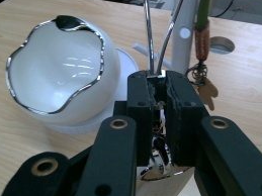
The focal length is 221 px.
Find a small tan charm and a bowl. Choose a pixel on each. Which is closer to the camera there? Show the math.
Small tan charm: at (205, 92), depth ≈ 24.6 cm
Bowl: at (58, 75), depth ≈ 31.2 cm
Compare the depths: 24.6 < 31.2
Answer: small tan charm
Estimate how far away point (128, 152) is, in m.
0.059
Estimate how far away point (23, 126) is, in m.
0.302
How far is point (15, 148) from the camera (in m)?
0.281
